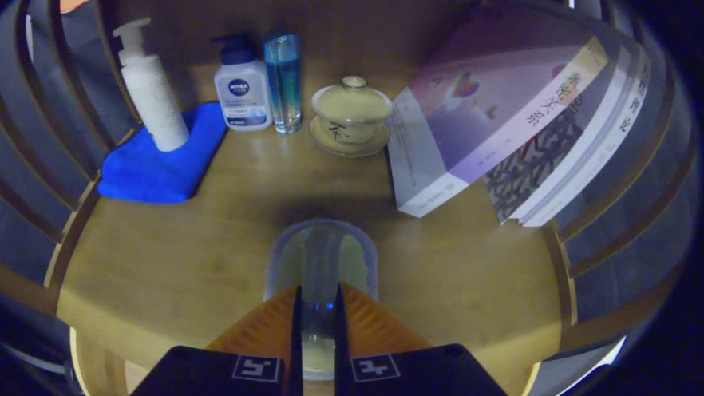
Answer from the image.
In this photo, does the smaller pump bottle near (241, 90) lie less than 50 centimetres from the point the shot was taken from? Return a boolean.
true
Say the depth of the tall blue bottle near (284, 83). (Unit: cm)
22.6 centimetres
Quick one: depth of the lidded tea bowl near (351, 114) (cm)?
21.2 centimetres
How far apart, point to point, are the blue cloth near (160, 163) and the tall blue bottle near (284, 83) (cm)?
15.6 centimetres
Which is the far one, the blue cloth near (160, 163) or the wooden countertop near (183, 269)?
the blue cloth
